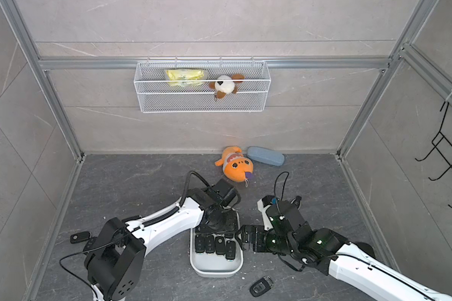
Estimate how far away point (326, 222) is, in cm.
101.3
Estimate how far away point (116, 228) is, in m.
0.50
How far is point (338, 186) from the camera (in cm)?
111.7
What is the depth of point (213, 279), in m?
0.88
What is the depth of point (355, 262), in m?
0.51
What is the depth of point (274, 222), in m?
0.62
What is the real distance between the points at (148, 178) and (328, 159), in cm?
78.8
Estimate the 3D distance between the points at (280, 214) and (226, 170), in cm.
50.2
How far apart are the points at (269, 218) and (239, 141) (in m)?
0.66
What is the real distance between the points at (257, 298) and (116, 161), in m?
0.78
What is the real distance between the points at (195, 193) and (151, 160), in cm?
59.3
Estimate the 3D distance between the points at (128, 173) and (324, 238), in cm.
82.5
